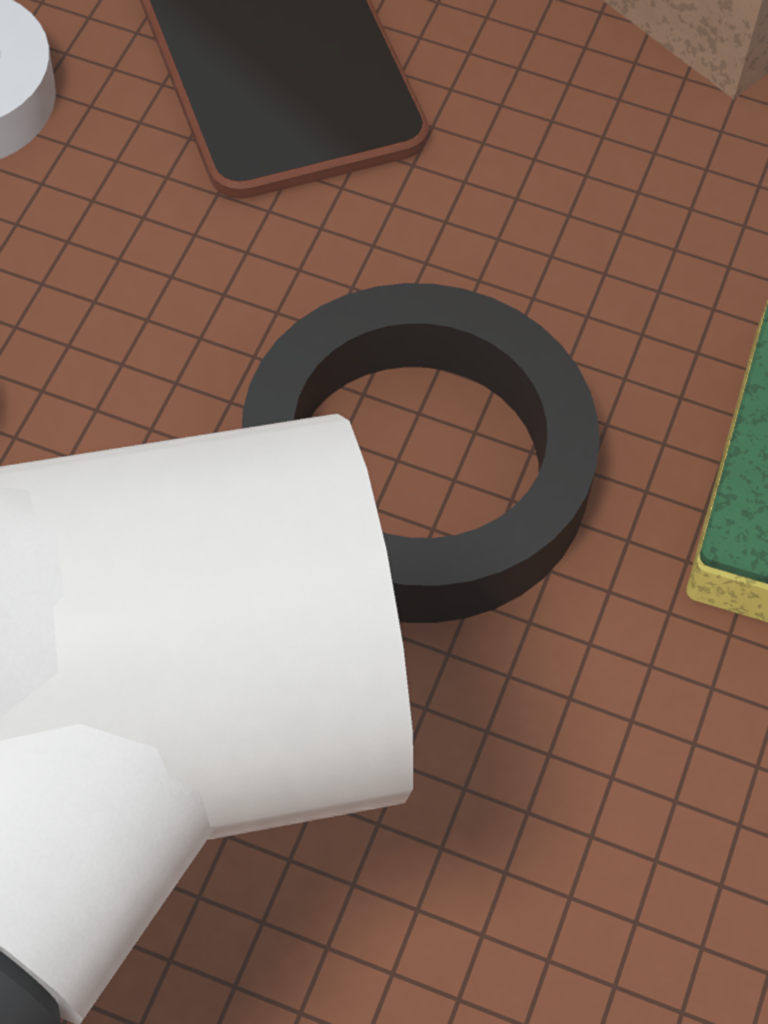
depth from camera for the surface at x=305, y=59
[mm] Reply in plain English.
Roughly 642 mm from the viewpoint.
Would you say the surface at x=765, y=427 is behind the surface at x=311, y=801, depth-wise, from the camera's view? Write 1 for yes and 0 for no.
1
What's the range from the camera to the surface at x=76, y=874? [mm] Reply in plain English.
Close to 332 mm.
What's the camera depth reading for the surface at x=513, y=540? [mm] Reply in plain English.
Approximately 531 mm.
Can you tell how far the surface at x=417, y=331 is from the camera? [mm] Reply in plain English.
The depth is 572 mm.
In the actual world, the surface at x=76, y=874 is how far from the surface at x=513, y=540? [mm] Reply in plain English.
It comes to 227 mm.
